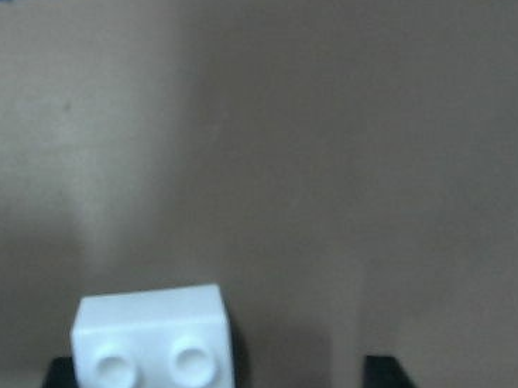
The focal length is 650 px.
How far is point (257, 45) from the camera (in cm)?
15.4
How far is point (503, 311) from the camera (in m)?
0.164
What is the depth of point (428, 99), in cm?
15.6
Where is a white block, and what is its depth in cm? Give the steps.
Pixel: (151, 350)
Edges: (80, 386), (232, 371)
Size in the image = √((232 − 80)² + (386 − 371)²) = 153 px
Physical size ≈ 3.3 cm
Depth = focal length × physical size / size in the image = 650 × 3.3 / 153 = 14.0 cm
